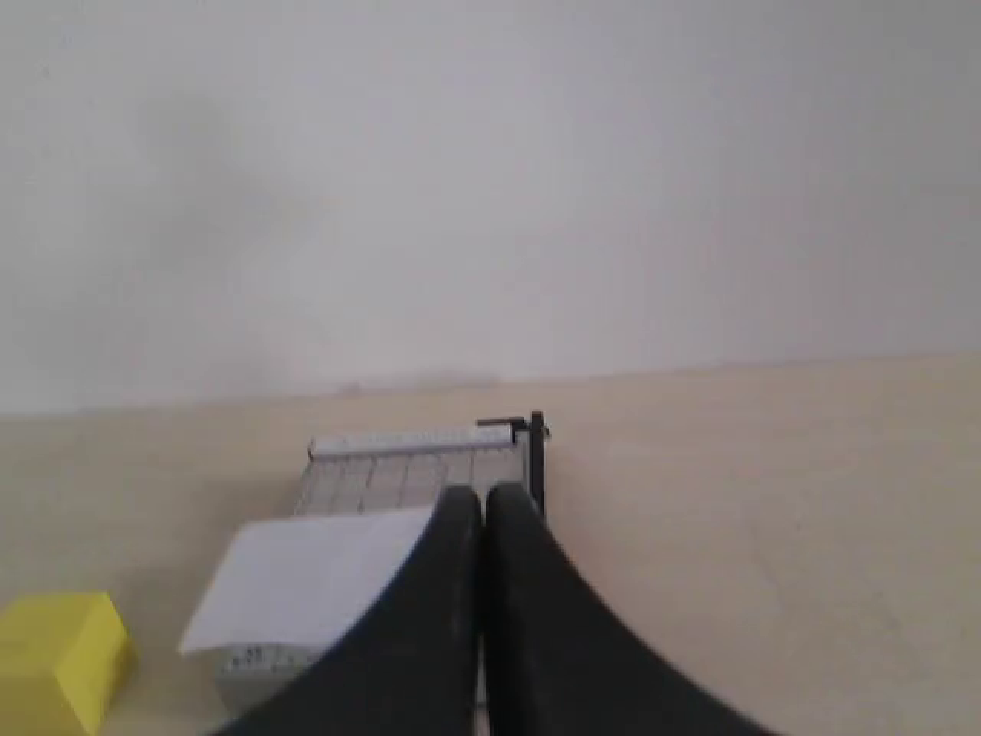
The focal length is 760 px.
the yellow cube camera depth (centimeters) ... 43
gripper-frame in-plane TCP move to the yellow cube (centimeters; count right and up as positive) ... (-23, -24)
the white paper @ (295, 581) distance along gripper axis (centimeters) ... 30
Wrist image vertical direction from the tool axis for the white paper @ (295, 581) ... down
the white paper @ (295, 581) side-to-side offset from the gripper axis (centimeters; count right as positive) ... -12
